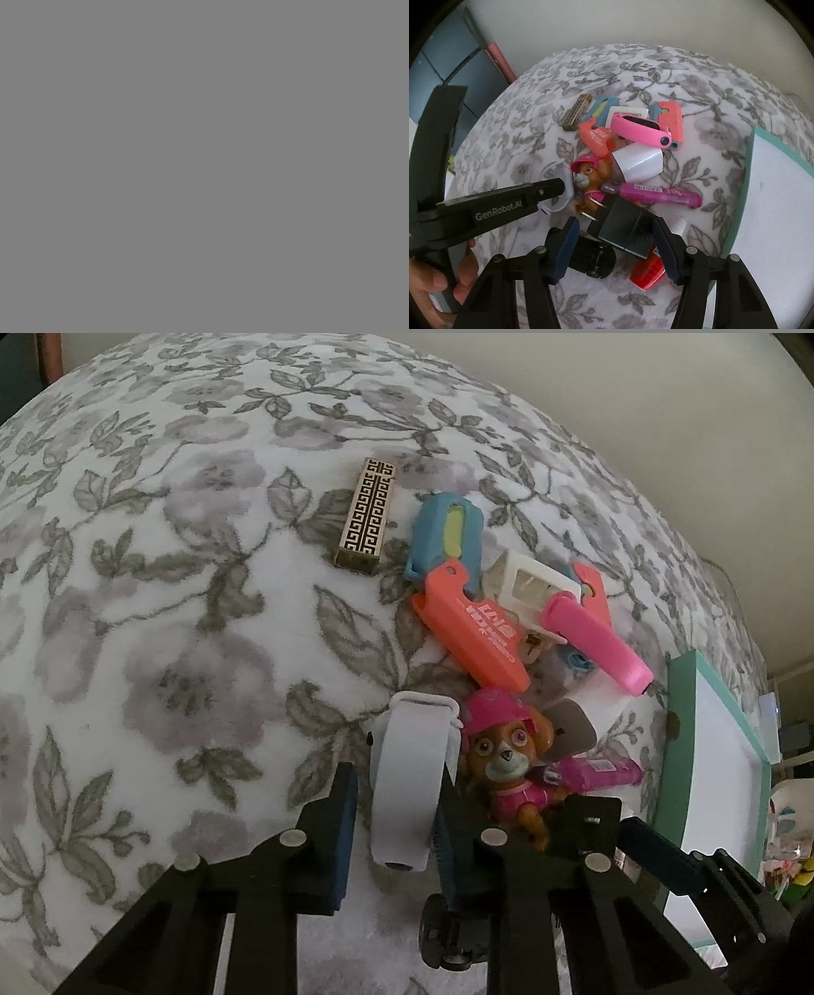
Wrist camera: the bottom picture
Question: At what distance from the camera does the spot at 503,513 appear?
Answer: roughly 22.0 centimeters

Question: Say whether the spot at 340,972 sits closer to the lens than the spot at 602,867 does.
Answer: nope

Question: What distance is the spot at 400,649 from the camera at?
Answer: roughly 16.0 centimeters

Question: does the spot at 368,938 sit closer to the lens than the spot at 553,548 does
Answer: yep

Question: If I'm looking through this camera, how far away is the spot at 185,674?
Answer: roughly 12.4 centimeters

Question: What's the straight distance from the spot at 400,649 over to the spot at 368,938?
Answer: roughly 13.0 centimeters

